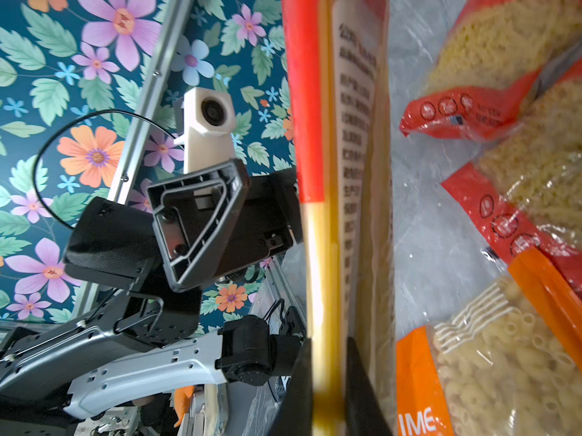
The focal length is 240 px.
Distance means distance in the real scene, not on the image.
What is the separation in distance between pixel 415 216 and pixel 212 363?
349 millimetres

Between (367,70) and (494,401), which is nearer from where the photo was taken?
(367,70)

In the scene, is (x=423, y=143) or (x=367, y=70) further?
(x=423, y=143)

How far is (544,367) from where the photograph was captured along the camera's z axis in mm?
148

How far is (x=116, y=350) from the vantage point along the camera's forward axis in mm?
292

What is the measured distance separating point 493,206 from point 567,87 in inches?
4.09

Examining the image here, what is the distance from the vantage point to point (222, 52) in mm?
560

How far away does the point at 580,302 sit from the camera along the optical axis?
144 millimetres

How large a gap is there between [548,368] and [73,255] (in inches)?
14.34

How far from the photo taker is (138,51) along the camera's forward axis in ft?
1.713

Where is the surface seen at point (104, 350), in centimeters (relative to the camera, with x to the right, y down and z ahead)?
(-19.1, 12.9, 29.0)

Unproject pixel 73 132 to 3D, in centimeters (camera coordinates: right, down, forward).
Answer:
(-42.1, -15.9, 54.4)

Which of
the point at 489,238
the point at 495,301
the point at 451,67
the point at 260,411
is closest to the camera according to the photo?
the point at 495,301

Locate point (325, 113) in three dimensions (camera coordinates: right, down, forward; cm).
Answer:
(0.9, -2.6, 6.2)

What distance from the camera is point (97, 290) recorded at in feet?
2.055

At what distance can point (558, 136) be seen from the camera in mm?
164

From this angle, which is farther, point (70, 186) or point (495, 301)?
point (70, 186)

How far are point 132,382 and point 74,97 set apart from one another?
492 millimetres

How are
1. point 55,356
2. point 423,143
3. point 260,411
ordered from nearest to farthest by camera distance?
1. point 55,356
2. point 423,143
3. point 260,411

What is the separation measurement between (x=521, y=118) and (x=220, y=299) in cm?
76.7

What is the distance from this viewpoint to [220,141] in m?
0.218

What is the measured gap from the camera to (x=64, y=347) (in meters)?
0.291
